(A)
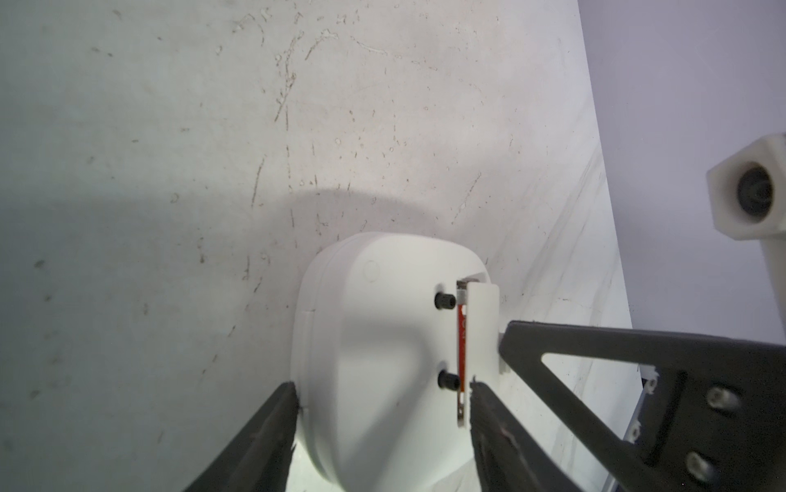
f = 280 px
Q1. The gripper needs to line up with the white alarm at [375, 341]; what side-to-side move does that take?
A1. Roughly 4 mm left.

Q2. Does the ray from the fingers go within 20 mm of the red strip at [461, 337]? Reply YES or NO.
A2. NO

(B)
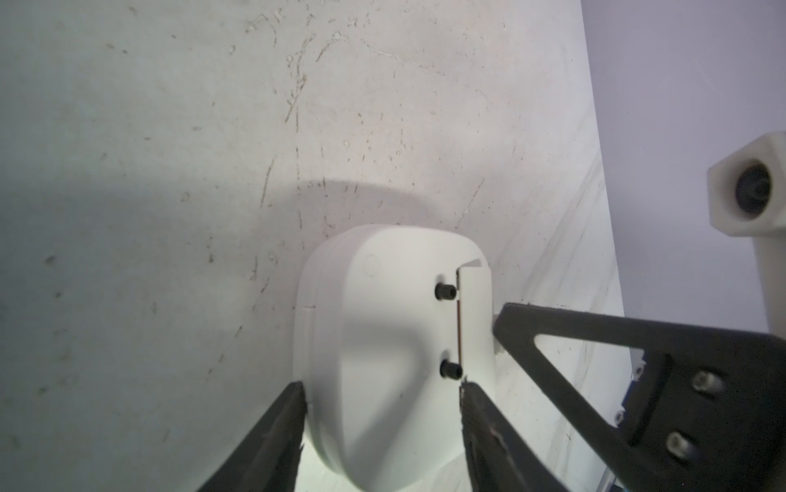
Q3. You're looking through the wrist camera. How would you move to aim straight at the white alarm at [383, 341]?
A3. 1 mm left and 16 mm up should do it.

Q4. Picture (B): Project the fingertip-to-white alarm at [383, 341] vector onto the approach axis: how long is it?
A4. About 9 mm.

